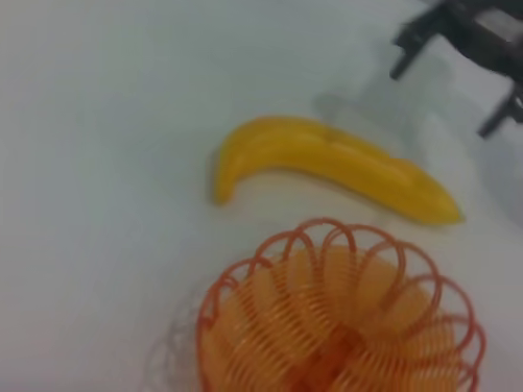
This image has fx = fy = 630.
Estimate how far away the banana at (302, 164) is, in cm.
47.5
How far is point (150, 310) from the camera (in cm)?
36.4
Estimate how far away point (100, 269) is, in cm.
37.8
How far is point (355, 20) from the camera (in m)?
0.727
